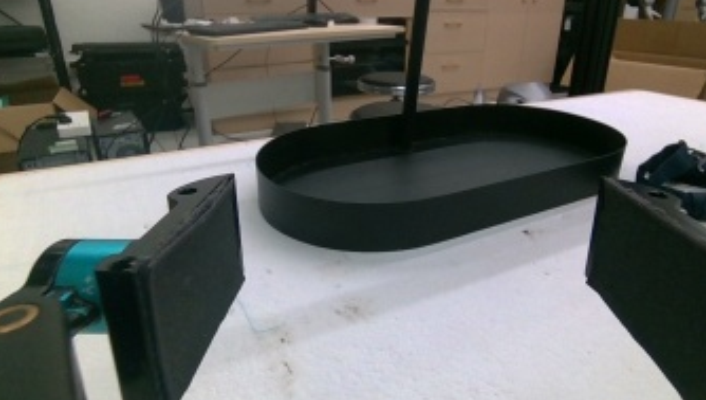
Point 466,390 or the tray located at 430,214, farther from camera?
Out of point 466,390 and the tray located at 430,214, the one further from the camera is the tray located at 430,214.
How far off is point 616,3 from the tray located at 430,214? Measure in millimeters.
The real-world distance between the tray located at 430,214 and point 616,3 is approximately 1334 mm.
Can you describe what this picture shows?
A shallow oval tray sits on a pale tabletop between two dark gripper jaws, with a cluttered room containing a desk, drawers and boxes behind it.
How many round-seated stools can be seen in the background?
There is one round-seated stool.
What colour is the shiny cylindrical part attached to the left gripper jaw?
Teal blue.
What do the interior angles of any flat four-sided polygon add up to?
They add up to 360 degrees.
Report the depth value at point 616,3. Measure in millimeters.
Along the camera's viewing axis, point 616,3 is 1241 mm out.
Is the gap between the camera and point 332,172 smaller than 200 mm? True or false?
False.
